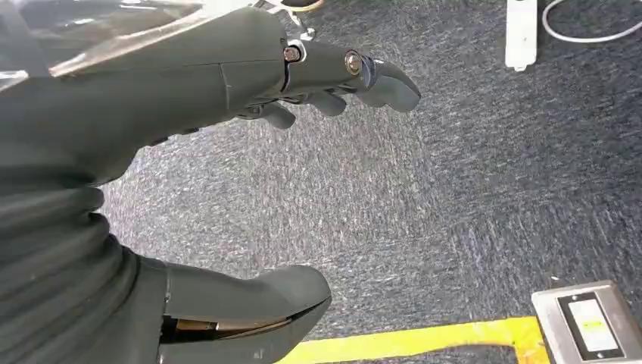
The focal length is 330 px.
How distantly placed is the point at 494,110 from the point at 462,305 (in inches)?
15.37

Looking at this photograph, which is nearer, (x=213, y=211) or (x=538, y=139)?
(x=538, y=139)

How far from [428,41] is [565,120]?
1.148 feet

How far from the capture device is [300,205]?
2.613ft

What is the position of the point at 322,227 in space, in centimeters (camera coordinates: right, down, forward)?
(-1.0, 10.1, 75.1)

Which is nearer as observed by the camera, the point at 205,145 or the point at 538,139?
the point at 538,139

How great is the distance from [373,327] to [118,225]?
0.92m

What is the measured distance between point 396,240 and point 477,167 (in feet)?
0.70

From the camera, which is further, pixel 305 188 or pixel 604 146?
pixel 305 188

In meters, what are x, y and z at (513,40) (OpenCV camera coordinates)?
(0.384, -0.294, 0.659)

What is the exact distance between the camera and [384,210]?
0.70 meters

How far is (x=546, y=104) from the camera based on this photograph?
0.62 metres

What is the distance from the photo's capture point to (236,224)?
0.87 metres

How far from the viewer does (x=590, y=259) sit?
1.703 feet

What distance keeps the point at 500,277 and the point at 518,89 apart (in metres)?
0.38

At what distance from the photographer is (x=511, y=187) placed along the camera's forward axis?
602mm

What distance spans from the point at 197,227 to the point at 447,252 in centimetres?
67.7

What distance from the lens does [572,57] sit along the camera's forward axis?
2.053 ft

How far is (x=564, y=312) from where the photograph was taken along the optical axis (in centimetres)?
51.2

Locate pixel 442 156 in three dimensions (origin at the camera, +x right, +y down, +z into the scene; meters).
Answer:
(0.242, -0.057, 0.677)

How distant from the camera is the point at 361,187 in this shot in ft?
2.42
